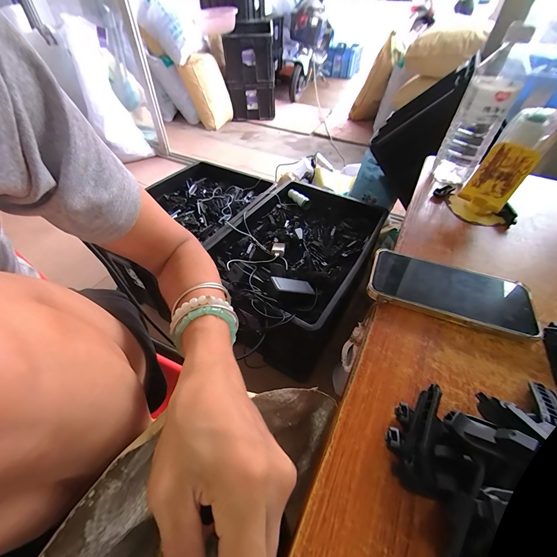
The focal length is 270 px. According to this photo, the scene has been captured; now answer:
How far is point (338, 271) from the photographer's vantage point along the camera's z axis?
82.4 cm

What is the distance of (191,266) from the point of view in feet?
0.916

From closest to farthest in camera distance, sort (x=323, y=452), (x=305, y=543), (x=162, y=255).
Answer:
(x=305, y=543) < (x=323, y=452) < (x=162, y=255)

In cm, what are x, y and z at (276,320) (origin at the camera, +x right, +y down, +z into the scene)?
(-0.6, 9.5, 60.6)

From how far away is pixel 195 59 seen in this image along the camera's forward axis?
2077mm

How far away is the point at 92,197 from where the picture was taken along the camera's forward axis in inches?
7.94

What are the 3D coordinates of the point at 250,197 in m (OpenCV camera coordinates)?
(-0.113, -0.322, 1.063)

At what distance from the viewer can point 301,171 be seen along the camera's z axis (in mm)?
1260

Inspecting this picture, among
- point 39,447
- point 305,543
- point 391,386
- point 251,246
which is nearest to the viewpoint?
point 39,447

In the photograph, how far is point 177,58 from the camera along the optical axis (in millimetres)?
2091

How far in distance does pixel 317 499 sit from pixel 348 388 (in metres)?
0.084

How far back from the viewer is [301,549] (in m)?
0.168

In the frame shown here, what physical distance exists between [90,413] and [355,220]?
0.967 m

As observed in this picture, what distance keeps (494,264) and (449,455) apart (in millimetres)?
271

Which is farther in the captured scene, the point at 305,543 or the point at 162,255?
the point at 162,255

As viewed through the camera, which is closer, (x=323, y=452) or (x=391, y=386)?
(x=323, y=452)

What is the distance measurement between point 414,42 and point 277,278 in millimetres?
1674

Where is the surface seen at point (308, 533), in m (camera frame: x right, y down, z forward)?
(0.019, 0.165, 0.173)

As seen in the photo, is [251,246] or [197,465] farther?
[251,246]

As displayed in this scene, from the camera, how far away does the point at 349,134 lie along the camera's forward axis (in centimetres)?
231.4

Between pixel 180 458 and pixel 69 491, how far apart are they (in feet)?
0.312

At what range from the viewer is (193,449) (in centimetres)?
12.6

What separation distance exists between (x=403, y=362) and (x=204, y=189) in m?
1.053
